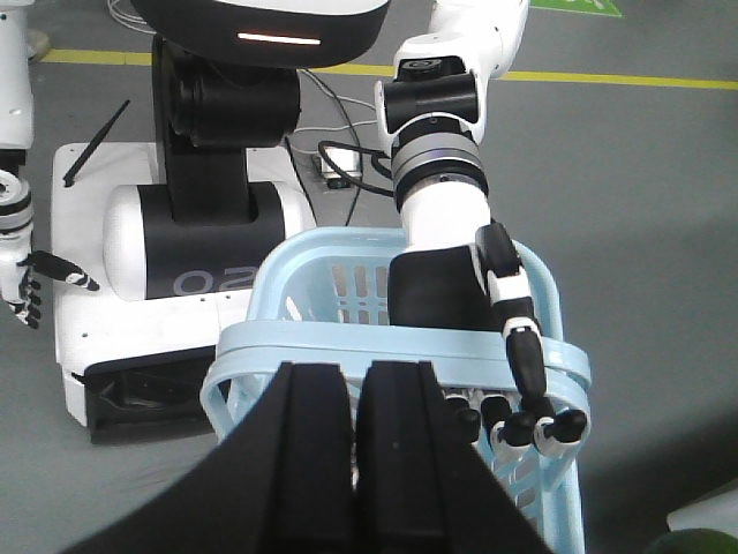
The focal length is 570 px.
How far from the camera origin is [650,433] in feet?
4.474

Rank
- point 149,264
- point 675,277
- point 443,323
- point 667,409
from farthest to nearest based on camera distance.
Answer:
point 675,277
point 667,409
point 149,264
point 443,323

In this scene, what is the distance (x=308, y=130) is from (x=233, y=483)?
163.1cm

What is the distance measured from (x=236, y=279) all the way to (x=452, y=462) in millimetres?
826

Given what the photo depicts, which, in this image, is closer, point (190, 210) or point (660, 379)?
point (190, 210)

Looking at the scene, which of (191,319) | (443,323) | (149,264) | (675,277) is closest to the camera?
(443,323)

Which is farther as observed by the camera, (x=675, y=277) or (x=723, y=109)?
(x=723, y=109)

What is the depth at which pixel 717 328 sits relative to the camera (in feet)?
5.425

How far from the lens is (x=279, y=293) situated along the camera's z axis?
40.7 centimetres

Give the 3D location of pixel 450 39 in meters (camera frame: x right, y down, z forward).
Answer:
(0.073, -0.157, 0.429)

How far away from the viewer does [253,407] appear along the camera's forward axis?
99mm

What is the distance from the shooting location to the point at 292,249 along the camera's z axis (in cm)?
42.8

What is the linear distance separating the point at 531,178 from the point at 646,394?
2.396 feet

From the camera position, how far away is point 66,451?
38.56 inches

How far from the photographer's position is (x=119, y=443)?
1.007 m

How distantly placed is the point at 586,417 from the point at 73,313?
29.56 inches

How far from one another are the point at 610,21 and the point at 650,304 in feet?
5.555

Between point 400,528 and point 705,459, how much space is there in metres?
1.603

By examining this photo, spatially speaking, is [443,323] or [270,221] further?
[270,221]

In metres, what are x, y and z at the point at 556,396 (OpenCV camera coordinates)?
(0.112, 0.081, 0.315)

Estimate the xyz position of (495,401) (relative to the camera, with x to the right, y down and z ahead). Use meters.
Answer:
(0.076, 0.080, 0.302)

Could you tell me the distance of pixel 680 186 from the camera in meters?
2.048

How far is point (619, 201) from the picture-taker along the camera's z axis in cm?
188.9
